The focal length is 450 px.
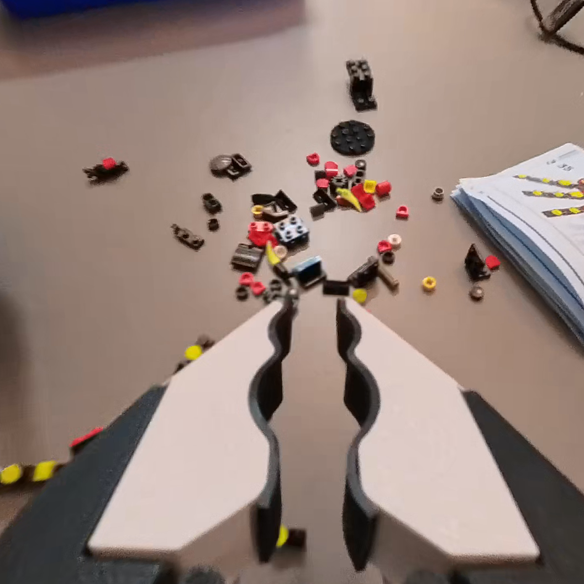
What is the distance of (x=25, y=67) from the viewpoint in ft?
1.320

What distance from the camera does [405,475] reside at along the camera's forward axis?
71 mm

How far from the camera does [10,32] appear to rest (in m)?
0.432

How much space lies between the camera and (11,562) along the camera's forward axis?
0.060 meters

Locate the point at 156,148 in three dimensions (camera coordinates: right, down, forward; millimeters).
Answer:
(-97, -99, 342)

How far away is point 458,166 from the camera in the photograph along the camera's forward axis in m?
0.314

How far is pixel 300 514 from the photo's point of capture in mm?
198

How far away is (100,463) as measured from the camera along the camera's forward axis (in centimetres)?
7.6

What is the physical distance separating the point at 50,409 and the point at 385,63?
348mm

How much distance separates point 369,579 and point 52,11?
0.514 m

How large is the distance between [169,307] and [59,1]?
1.100 feet

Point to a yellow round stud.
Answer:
(360, 296)

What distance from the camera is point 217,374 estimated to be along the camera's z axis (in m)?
0.097

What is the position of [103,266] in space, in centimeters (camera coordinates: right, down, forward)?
(-11.5, -1.3, 28.6)
